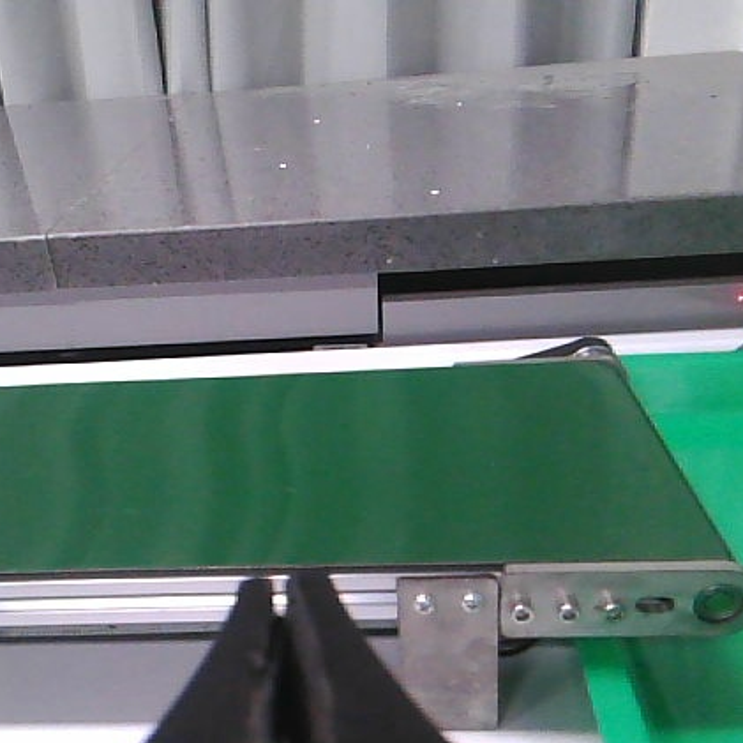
For pointing straight at the green tray at pixel <724, 731>, is the needed shift up or down in the camera frame?
Answer:
down
Please estimate how far the green tray at pixel <724, 731> lies ahead of the gripper tips along its pointing axis. In centimetres, please. Number only.
Answer:
14.3
What lateral offset do the fingertips have to make up to be aligned with the green tray at pixel <724, 731>? In centimetres, please. Number only. Positive means right.
Answer:
15.3
